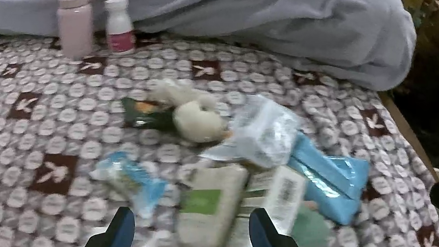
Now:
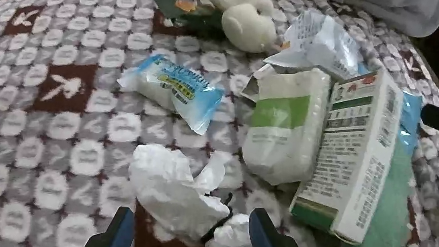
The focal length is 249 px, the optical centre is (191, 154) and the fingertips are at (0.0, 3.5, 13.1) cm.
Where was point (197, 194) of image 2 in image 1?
out of view
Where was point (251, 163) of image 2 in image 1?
[180, 240]
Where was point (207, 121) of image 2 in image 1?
[153, 207]
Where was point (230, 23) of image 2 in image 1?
[177, 122]
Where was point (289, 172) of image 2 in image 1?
out of view
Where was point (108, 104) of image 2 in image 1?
[85, 189]
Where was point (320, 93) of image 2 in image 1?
[231, 187]
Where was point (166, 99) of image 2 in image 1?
[124, 189]
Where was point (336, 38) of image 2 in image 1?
[270, 124]
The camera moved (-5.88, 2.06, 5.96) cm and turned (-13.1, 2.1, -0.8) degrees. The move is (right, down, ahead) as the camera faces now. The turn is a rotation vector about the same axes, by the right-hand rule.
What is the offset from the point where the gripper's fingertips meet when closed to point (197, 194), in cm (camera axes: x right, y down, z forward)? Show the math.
Same point in image 1: out of view, so can't triangulate
Estimated depth ~ 13.0 cm
Right of the camera = (x - centre x) * depth / focal length = (197 - 191) * 13.0 / 249 = 0.3 cm
Down from the camera = (y - centre y) * depth / focal length = (194 - 154) * 13.0 / 249 = 2.1 cm
From the fingertips = (right, down, depth) - fingertips = (0.3, 2.1, 13.0) - (0.0, 3.5, 13.1) = (0.3, -1.4, -0.1) cm
Would closing now pinch that exact spot? maybe
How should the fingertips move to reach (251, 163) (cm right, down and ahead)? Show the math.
Same point in image 1: (180, 240)
Lens distortion: small
Without the rotation = (180, 240) rotated by (13.1, -2.1, 0.8) degrees = (171, 180)
Parallax in x = 171 - 251 = -80 px
Pixels from centre = 171 - 191 = -20 px
Depth = (focal length * move right - pixels from centre * move ahead) / parallax = (249 * (-5.88) - (-20) * 5.96) / (-80) = (-1464.12 - (-119.2)) / (-80) = -1344.92 / (-80) = 16.8 cm
Right of the camera = (x - centre x) * depth / focal length = (251 - 191) * 16.8 / 249 = 4.0 cm
Down from the camera = (y - centre y) * depth / focal length = (163 - 154) * 16.8 / 249 = 0.6 cm
From the fingertips = (right, down, depth) - fingertips = (4.0, 0.6, 16.8) - (0.0, 3.5, 13.1) = (4.0, -2.9, 3.7) cm
Would closing now pinch that exact spot? no
